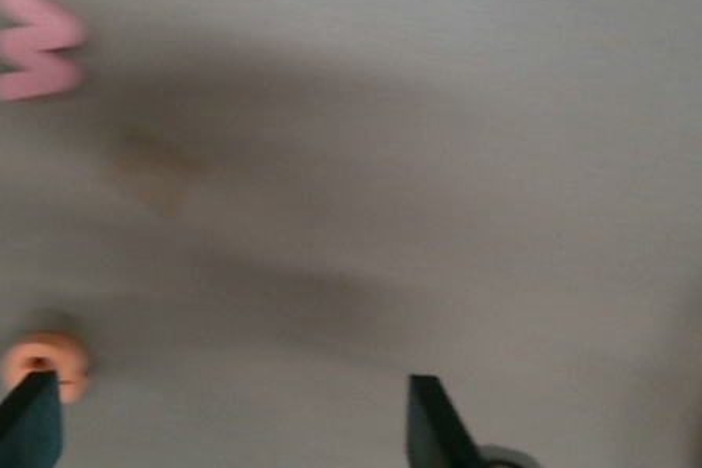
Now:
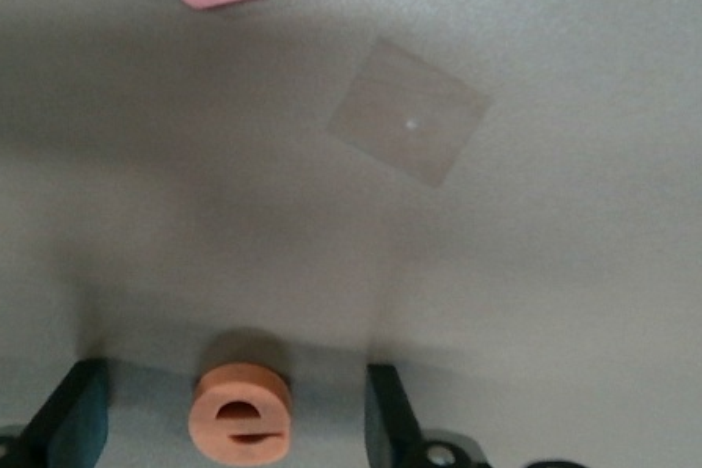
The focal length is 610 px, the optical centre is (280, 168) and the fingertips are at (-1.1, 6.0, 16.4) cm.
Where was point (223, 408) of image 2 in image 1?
[23, 361]
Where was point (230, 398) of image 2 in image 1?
[28, 353]
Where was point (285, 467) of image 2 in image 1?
[82, 407]
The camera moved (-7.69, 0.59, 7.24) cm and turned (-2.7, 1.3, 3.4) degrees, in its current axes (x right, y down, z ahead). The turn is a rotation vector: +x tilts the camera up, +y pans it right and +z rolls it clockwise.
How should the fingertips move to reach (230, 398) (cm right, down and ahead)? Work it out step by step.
In image 1: (28, 353)
Lens distortion: small
Corrected for the turn = (28, 353) rotated by (2.7, -1.3, -3.4) degrees = (26, 338)
Disparity in x = 26 - 230 = -204 px
Pixels from centre = 26 - 280 = -254 px
Depth = (focal length * move right - pixels from centre * move ahead) / disparity = (610 * (-7.69) - (-254) * 7.24) / (-204) = (-4690.9 - (-1838.96)) / (-204) = -2851.94 / (-204) = 14.0 cm
Right of the camera = (x - centre x) * depth / focal length = (230 - 280) * 14.0 / 610 = -1.1 cm
Down from the camera = (y - centre y) * depth / focal length = (398 - 168) * 14.0 / 610 = 5.3 cm
From the fingertips = (right, down, depth) - fingertips = (-1.1, 5.3, 14.0) - (-1.1, 6.0, 16.4) = (0.0, -0.7, -2.4) cm
Would closing now pinch that exact spot? yes
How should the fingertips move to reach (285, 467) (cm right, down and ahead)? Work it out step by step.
In image 1: (82, 407)
Lens distortion: small
Corrected for the turn = (82, 407) rotated by (2.7, -1.3, -3.4) degrees = (84, 388)
Disparity in x = 84 - 285 = -201 px
Pixels from centre = 84 - 280 = -196 px
Depth = (focal length * move right - pixels from centre * move ahead) / disparity = (610 * (-7.69) - (-196) * 7.24) / (-201) = (-4690.9 - (-1419.04)) / (-201) = -3271.86 / (-201) = 16.3 cm
Right of the camera = (x - centre x) * depth / focal length = (285 - 280) * 16.3 / 610 = 0.1 cm
Down from the camera = (y - centre y) * depth / focal length = (467 - 168) * 16.3 / 610 = 8.0 cm
From the fingertips = (right, down, depth) - fingertips = (0.1, 8.0, 16.3) - (-1.1, 6.0, 16.4) = (1.2, 2.0, -0.1) cm
Would closing now pinch that exact spot? no
